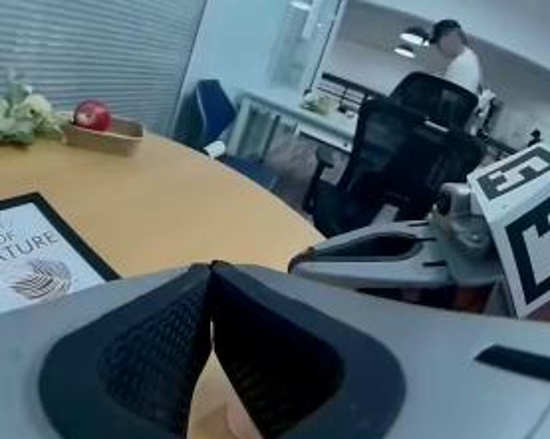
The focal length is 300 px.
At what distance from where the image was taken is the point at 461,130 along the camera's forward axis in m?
1.049

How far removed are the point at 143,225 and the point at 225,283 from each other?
0.365 m

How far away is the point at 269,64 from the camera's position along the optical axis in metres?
1.966

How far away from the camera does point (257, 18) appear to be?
1473 millimetres

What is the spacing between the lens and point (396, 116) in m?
1.054

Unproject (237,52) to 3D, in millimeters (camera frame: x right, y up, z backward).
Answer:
(-178, 902, -1464)

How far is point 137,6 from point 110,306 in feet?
3.340

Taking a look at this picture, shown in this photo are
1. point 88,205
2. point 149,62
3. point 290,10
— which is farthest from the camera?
point 290,10

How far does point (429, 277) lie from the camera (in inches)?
7.32

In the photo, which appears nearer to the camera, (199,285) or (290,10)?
(199,285)

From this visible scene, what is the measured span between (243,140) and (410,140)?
4.530ft

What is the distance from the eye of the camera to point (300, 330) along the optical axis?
0.267ft

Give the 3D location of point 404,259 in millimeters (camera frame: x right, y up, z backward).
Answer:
(85, -28, -208)

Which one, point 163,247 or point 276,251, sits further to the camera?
point 276,251

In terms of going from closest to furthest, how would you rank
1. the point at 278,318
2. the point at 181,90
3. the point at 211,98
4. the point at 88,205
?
the point at 278,318, the point at 88,205, the point at 181,90, the point at 211,98

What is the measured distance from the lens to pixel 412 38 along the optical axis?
4.033 m

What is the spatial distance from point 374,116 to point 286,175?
70.57 inches

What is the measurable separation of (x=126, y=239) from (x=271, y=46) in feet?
6.247

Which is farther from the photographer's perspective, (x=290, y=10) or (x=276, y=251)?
(x=290, y=10)

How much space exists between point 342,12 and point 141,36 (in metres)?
3.583

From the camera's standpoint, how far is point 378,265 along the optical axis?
20.6 cm

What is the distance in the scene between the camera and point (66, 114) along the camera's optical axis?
0.503 metres

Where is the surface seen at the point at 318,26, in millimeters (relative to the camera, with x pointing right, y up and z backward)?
(550, 1943, -2741)
